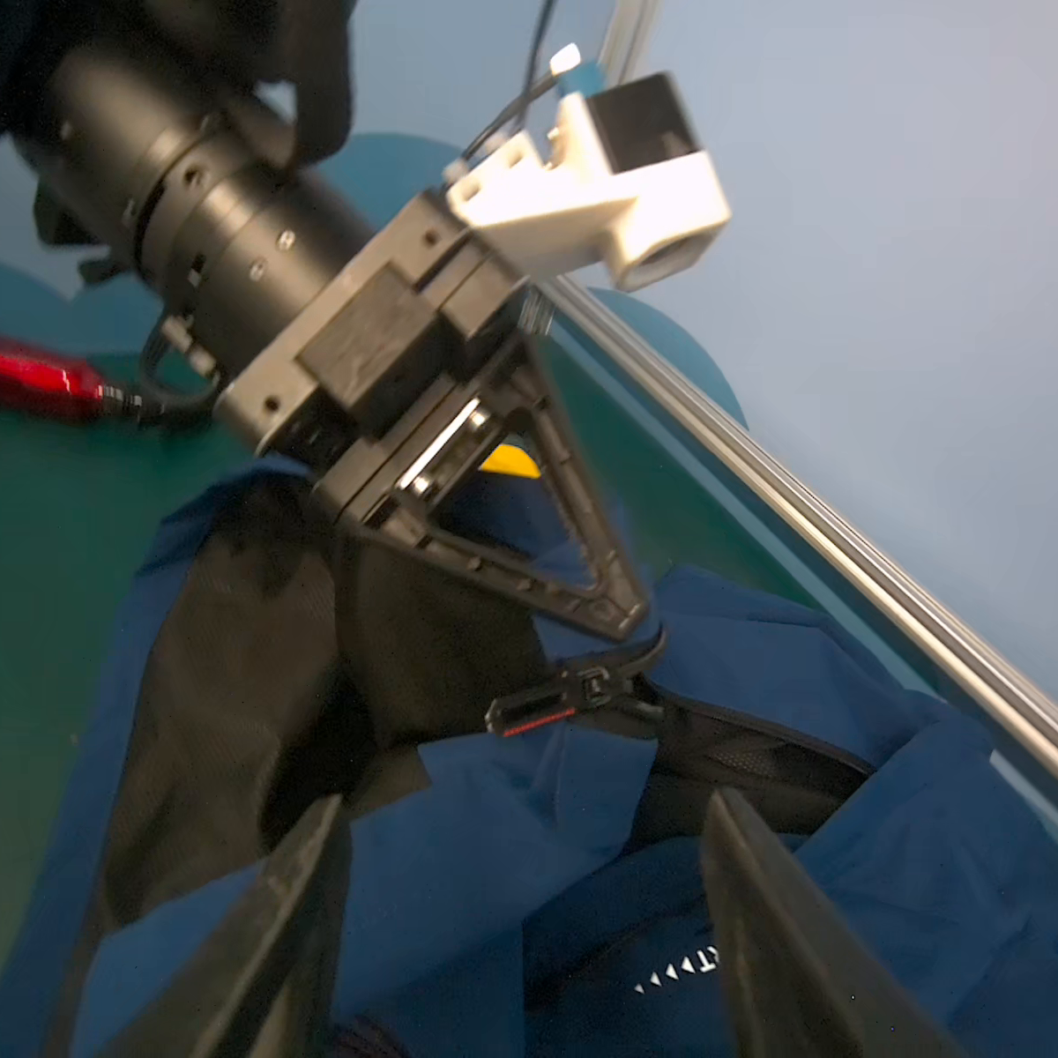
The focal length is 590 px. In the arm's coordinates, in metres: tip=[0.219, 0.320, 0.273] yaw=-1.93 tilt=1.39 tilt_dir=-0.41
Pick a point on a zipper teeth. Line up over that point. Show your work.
Zipper teeth: pixel (724, 714)
Where the gripper would land: (394, 1007)
Error right in the image ≈ 0.195 m
Error up in the image ≈ 0.165 m
Image right, in the arm's axes = (cos(yaw), sin(yaw)) = (cos(-1.93), sin(-1.93)) = (-0.352, -0.936)
Image up, in the arm's axes = (-sin(yaw), cos(yaw)) = (0.936, -0.352)
Move = error right × image right + error up × image up = 0.195 × (-0.352, -0.936) + 0.165 × (0.936, -0.352) = (0.086, -0.241) m
Goal = tip + move = (0.219, 0.320) + (0.086, -0.241) = (0.305, 0.079) m
Length of the move = √(0.086² + (-0.241)²) = 0.256 m
Lined up before moving (within 0.02 m)? 0.256 ≥ 0.02, so no
